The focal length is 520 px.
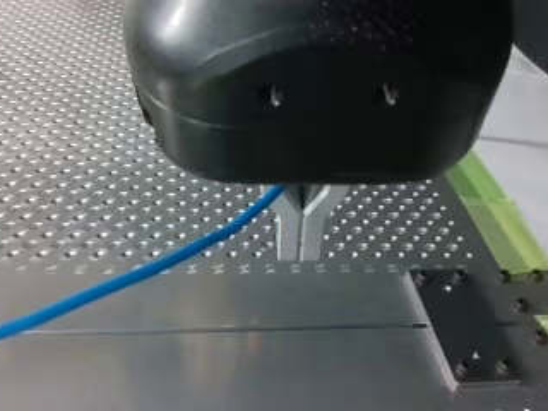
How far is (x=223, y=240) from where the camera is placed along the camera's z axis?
0.413 meters

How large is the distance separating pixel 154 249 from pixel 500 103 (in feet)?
1.680

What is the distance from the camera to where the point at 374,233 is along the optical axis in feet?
1.462

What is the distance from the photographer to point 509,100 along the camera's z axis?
0.707 metres

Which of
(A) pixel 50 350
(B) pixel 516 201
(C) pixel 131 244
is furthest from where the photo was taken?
(B) pixel 516 201

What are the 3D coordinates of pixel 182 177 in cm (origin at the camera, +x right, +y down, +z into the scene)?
(-8.3, -2.6, 46.9)

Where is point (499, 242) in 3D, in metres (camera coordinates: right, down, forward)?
(0.197, 0.032, 0.461)

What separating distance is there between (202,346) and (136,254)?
97 millimetres

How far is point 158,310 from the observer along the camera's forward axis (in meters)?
0.354

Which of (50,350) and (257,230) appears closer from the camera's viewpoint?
(50,350)

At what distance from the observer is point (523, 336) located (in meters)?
0.380

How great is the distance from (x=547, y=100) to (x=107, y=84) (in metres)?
0.580

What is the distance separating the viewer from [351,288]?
15.55 inches

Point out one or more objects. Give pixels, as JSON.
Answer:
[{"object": "blue cable", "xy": [105, 290]}]

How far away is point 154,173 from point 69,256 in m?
0.117

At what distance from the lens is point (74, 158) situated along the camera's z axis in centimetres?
46.9

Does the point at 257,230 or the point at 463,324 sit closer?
the point at 463,324

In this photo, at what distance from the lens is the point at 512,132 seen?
0.628m
